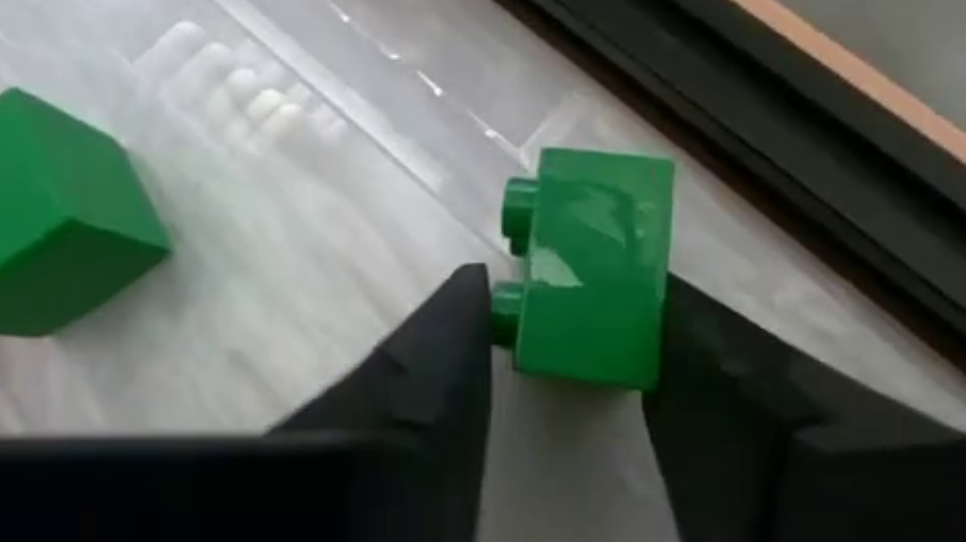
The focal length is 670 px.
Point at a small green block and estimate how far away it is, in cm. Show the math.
Position in the image: (592, 292)
Edge pixels: (571, 378), (594, 151)
Span in pixels = sqrt((594 - 571)^2 + (378 - 151)^2) = 228 px
Actual span: about 3.3 cm
Distance = focal length * actual span / span in pixels = 670 * 3.3 / 228 = 9.7 cm
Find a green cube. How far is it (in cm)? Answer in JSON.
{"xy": [9, 216], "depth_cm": 11.4}
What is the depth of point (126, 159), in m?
0.144
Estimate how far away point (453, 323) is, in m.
0.083
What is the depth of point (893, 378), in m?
0.116
